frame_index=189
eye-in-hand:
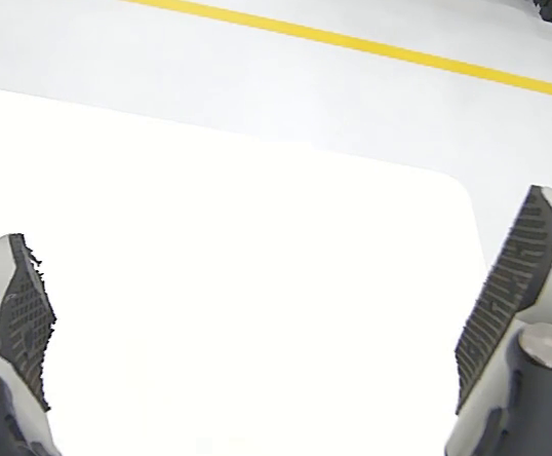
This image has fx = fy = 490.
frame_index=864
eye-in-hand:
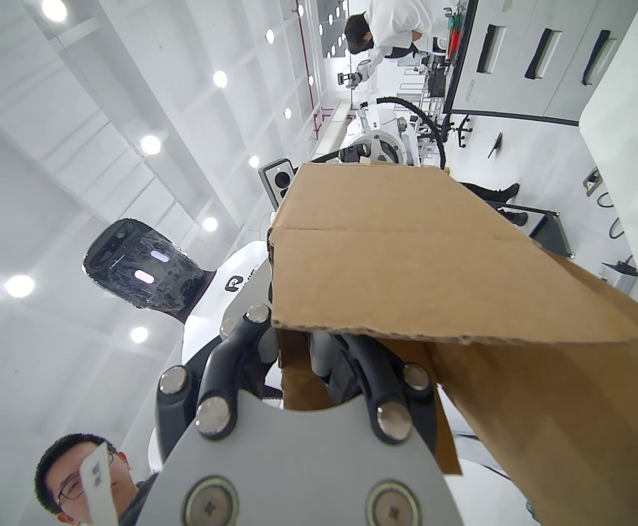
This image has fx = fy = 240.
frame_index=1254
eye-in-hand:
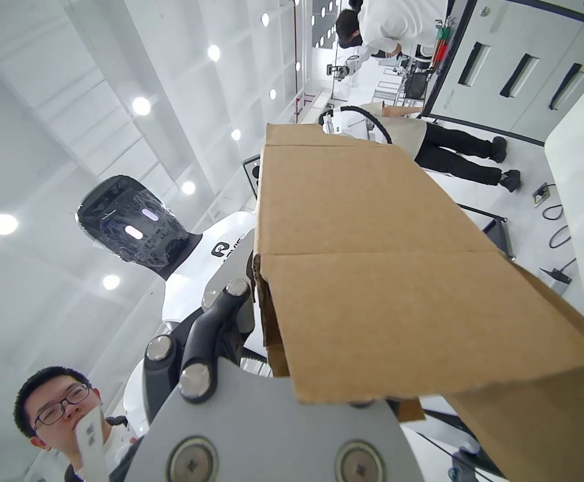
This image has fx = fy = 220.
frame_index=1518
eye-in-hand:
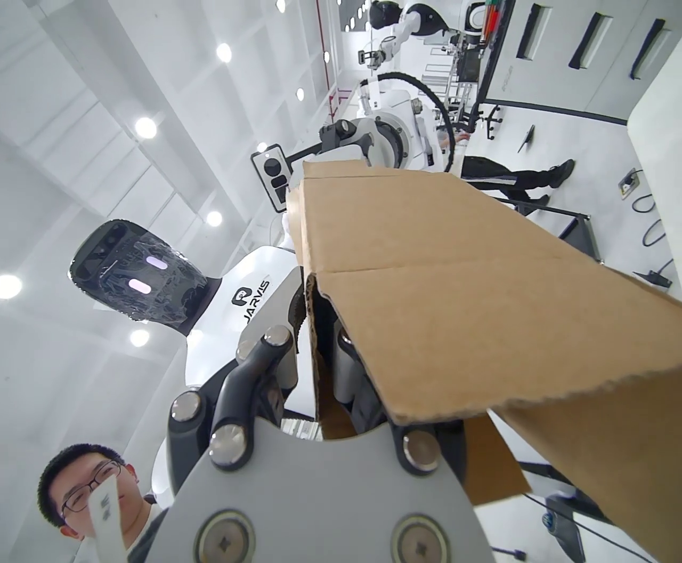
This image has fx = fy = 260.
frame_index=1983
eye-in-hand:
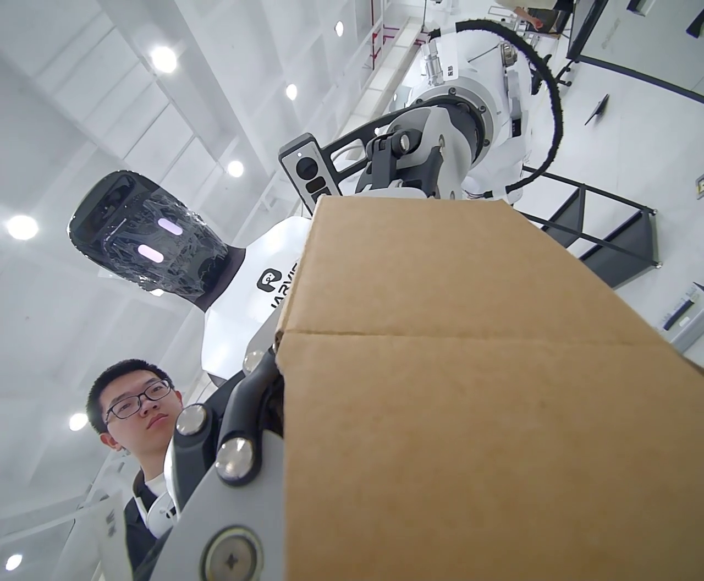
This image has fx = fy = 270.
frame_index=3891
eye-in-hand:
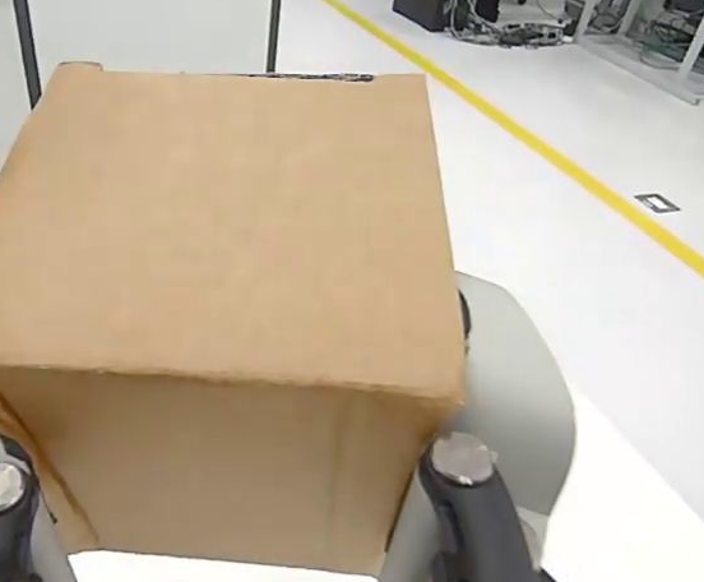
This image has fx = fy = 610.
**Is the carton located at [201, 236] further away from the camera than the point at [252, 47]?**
No.

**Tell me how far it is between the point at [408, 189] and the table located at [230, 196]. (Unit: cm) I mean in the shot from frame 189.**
16.7 cm.

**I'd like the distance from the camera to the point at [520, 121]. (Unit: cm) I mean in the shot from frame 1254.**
65.3 cm.

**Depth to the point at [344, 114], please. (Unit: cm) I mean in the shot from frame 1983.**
542.2 cm.

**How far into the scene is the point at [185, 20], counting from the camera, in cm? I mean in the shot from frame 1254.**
373.7 cm.

